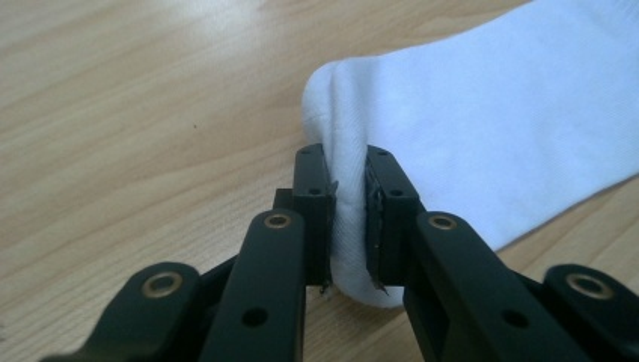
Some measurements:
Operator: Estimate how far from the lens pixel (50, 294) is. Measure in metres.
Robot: ~0.109 metres
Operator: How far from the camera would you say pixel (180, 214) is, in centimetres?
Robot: ~11.9 centimetres
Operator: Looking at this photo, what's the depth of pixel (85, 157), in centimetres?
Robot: ~12.9 centimetres
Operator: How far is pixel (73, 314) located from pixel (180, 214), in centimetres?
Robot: ~4.5 centimetres
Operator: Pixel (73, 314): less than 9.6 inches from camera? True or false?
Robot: true
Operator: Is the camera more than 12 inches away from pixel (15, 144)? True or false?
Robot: false
